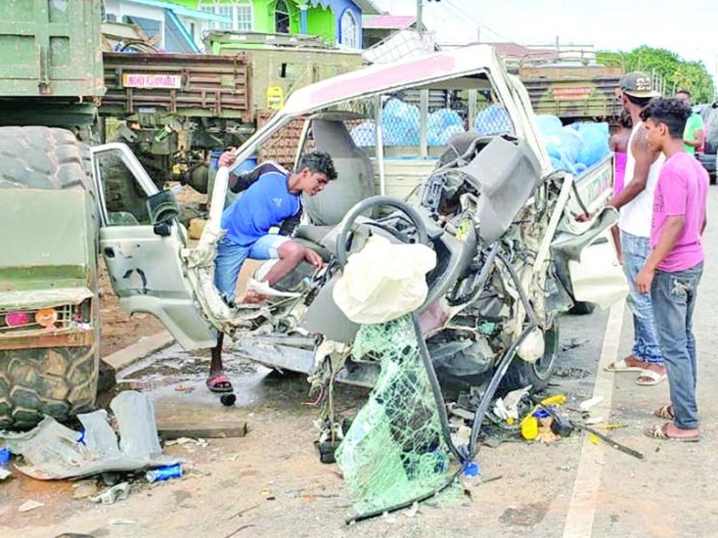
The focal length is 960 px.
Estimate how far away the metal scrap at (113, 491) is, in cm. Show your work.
Endpoints: (90, 501), (130, 483)
True span ≈ 18.7 cm
Span in pixels = √((130 - 90)² + (501 - 483)²) = 44 px
Depth = focal length · true span / span in pixels = 960 · 18.7 / 44 = 408.0 cm
